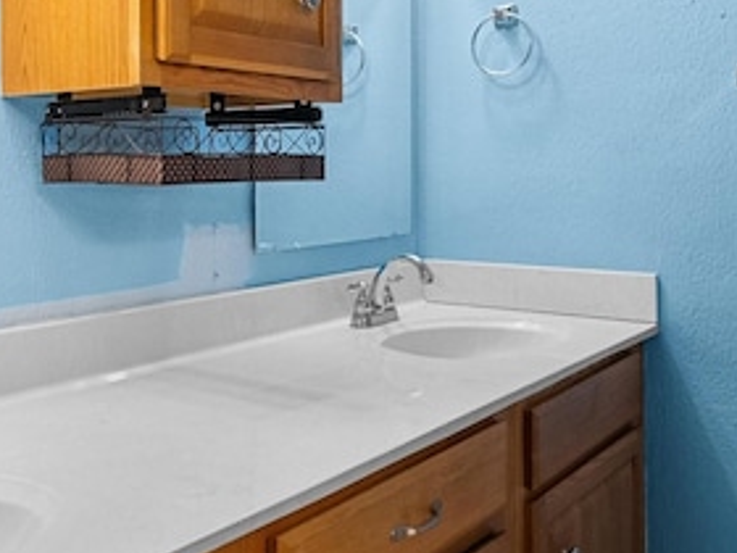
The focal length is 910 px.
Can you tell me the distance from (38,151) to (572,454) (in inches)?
41.7

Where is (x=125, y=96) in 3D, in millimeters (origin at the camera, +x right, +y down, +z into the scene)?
(-342, -254, 1224)

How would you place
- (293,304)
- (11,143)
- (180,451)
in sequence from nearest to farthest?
(180,451) < (11,143) < (293,304)

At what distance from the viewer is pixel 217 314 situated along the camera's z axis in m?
1.68

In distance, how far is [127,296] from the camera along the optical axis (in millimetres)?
1535

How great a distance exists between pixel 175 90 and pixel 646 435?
4.42ft

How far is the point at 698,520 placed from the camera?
2.07 metres

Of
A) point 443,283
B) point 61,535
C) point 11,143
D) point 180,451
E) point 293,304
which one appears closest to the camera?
point 61,535

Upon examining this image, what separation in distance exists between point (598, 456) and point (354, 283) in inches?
23.7

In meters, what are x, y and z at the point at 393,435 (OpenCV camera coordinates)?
(0.02, 0.19, 1.17)

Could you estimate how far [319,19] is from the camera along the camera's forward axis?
1428 mm

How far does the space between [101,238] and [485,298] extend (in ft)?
3.58

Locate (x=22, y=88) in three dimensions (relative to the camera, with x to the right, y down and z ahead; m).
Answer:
(-0.50, -0.27, 1.24)

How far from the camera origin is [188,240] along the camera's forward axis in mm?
1665

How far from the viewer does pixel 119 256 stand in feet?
4.97

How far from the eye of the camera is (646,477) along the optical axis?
2103mm

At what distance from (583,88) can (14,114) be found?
132 centimetres

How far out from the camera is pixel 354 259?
216cm

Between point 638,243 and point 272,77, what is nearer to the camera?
point 272,77

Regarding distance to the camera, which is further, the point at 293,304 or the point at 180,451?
the point at 293,304

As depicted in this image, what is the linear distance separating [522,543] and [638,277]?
76 centimetres

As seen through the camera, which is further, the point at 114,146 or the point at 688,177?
the point at 688,177

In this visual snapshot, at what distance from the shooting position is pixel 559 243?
2.19 metres
